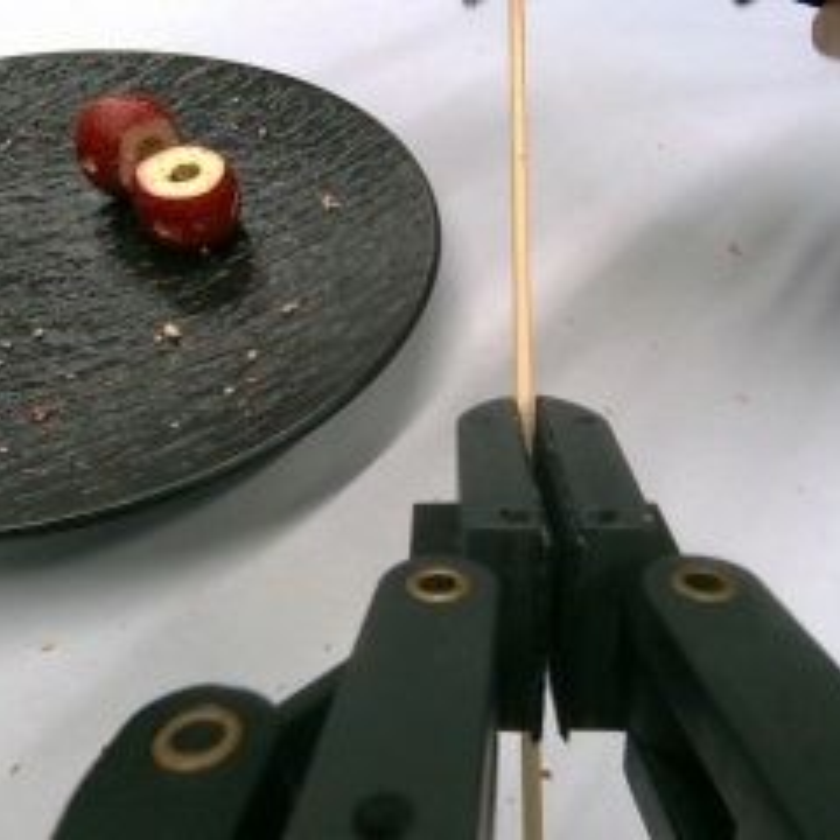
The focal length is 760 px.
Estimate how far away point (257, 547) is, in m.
0.173
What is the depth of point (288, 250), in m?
0.225
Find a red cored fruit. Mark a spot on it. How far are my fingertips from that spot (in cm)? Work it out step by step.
Where the fingertips would meet: at (513, 470), depth ≈ 11.4 cm
Red cored fruit: at (124, 120), depth ≈ 22.1 cm
Ahead = object depth - fingertip depth = 22.1 - 11.4 = 10.7 cm
Right of the fingertips ≈ -10.5 cm
Down from the fingertips ≈ -9.5 cm
Distance = √(ahead² + right² + down²) = √(10.7² + (-10.5)² + (-9.5)²) = 17.7 cm
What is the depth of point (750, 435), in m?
0.205
